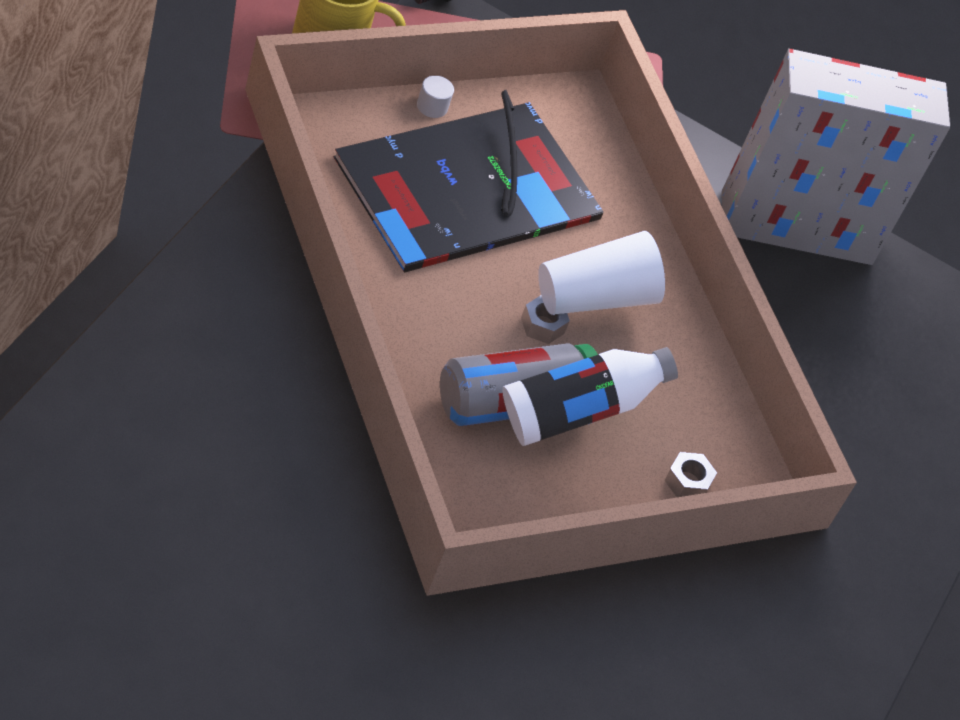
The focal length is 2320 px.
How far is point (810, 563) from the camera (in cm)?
212.3
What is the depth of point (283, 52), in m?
2.272
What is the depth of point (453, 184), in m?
2.286
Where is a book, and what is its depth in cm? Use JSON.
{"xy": [464, 185], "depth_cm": 228.9}
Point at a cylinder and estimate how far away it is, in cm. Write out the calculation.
Location: (435, 96)
Endpoints: (428, 116), (441, 77)
Size in pixels = sqrt((441 - 428)**2 + (116 - 77)**2) = 41 px
Actual size ~ 4.1 cm
Depth = focal length * actual size / size in pixels = 2320 * 4.1 / 41 = 232.0 cm
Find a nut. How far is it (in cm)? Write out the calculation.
Location: (694, 468)
Endpoints: (672, 466), (708, 486)
Size in pixels = sqrt((708 - 672)**2 + (486 - 466)**2) = 41 px
Actual size ~ 3.8 cm
Depth = focal length * actual size / size in pixels = 2320 * 3.8 / 41 = 215.0 cm
